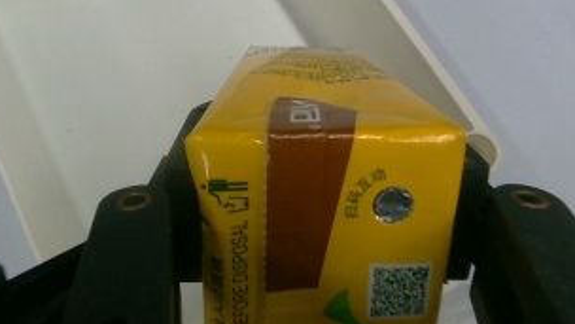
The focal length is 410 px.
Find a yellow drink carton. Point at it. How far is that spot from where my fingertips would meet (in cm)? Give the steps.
Where the fingertips would meet: at (317, 143), depth ~ 11.2 cm
Yellow drink carton: at (324, 198), depth ~ 6.9 cm
Ahead = object depth - fingertip depth = 6.9 - 11.2 = -4.3 cm
Right of the fingertips ~ -0.2 cm
Down from the fingertips ~ 0.7 cm
Straight-line distance = sqrt(ahead**2 + right**2 + down**2) = sqrt((-4.3)**2 + (-0.2)**2 + 0.7**2) = 4.4 cm
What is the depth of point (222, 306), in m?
0.07
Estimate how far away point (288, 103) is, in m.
0.08
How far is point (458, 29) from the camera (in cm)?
26.6
